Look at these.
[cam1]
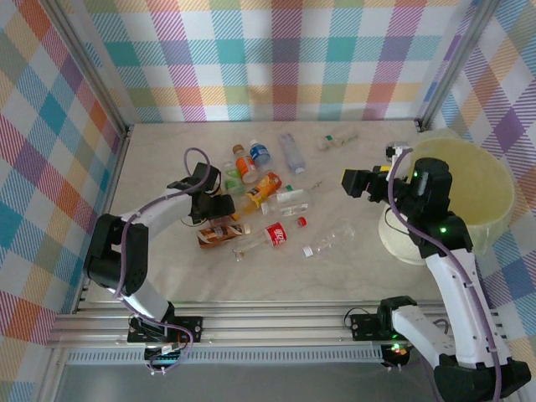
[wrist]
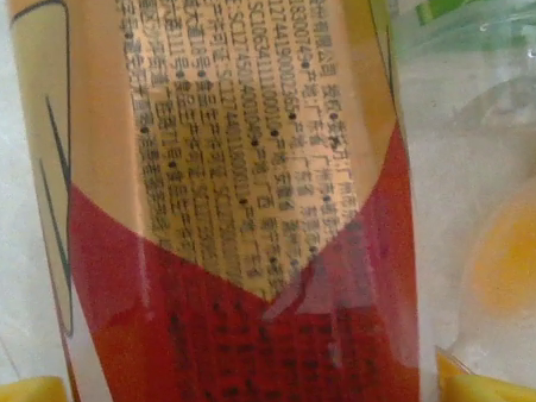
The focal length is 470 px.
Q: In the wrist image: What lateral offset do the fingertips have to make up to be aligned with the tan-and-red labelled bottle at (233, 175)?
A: Left by 0.3 centimetres
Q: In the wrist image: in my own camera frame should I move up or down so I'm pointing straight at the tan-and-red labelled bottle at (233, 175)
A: Up
